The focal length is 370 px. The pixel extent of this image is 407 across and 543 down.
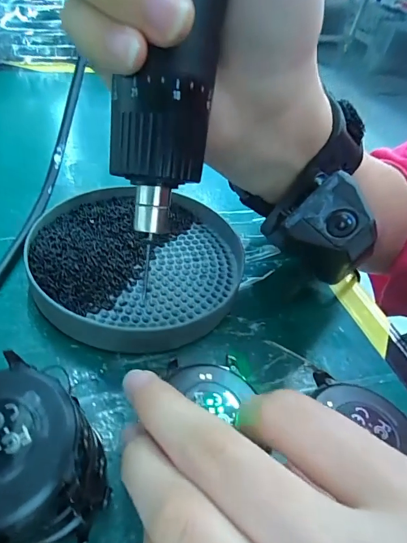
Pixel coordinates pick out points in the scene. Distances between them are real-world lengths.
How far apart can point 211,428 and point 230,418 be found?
0.05 meters

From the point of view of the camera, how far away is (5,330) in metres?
0.16

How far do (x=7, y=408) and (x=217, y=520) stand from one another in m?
0.06

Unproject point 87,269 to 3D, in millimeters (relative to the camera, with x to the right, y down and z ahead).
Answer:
(-59, -1, 182)

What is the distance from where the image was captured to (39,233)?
0.19 metres

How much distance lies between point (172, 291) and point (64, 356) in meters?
0.06

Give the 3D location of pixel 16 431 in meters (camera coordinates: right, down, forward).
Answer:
(-0.052, 0.045, 0.095)

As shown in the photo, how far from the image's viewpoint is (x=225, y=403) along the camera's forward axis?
147mm

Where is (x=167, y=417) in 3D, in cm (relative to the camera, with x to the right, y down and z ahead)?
(-1.0, 4.2, 10.4)

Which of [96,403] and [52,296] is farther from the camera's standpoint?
[52,296]

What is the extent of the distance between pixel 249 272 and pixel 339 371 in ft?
0.24

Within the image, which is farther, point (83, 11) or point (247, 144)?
point (247, 144)

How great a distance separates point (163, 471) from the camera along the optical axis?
9.4 cm

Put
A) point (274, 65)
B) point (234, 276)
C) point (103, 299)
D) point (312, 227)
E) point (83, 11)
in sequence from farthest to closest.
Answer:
point (234, 276), point (103, 299), point (312, 227), point (274, 65), point (83, 11)

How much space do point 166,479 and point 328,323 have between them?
0.14 meters

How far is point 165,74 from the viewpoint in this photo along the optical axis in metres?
0.11

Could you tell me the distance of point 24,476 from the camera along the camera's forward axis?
90 mm

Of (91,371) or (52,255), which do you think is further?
(52,255)

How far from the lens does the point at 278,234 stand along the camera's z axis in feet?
0.60

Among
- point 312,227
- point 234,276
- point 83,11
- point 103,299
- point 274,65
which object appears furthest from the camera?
point 234,276

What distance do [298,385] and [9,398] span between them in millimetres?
124

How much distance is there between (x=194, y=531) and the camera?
78mm

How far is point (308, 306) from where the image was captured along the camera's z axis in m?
0.21
